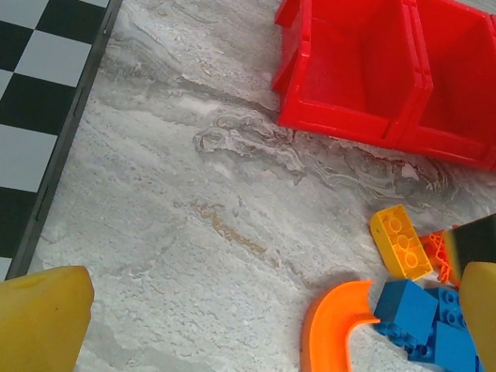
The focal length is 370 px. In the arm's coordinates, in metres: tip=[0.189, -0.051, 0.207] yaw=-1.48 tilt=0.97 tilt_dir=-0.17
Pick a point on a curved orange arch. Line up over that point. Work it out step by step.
Curved orange arch: pixel (341, 310)
Where the gripper would land: (177, 317)
Error right in the image ≈ 0.124 m
Error up in the image ≈ 0.007 m
Image right, in the arm's axes = (cos(yaw), sin(yaw)) = (cos(-1.48), sin(-1.48)) = (0.091, -0.996)
Image up, in the arm's axes = (-sin(yaw), cos(yaw)) = (0.996, 0.091)
Move = error right × image right + error up × image up = 0.124 × (0.091, -0.996) + 0.007 × (0.996, 0.091) = (0.018, -0.123) m
New position = tip + move = (0.189, -0.051) + (0.018, -0.123) = (0.207, -0.174) m
Distance to move = √(0.018² + (-0.123)²) = 0.124 m
Lined up to begin with (within 0.02 m)? 0.124 ≥ 0.02, so no
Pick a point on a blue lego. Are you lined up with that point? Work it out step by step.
Blue lego: pixel (406, 310)
Where the gripper would land: (177, 317)
Error right in the image ≈ 0.172 m
Error up in the image ≈ 0.006 m
Image right, in the arm's axes = (cos(yaw), sin(yaw)) = (cos(-1.48), sin(-1.48)) = (0.091, -0.996)
Image up, in the arm's axes = (-sin(yaw), cos(yaw)) = (0.996, 0.091)
Move = error right × image right + error up × image up = 0.172 × (0.091, -0.996) + 0.006 × (0.996, 0.091) = (0.022, -0.171) m
New position = tip + move = (0.189, -0.051) + (0.022, -0.171) = (0.211, -0.222) m
Distance to move = √(0.022² + (-0.171)²) = 0.172 m
Lined up (within 0.02 m)? 0.172 ≥ 0.02, so no
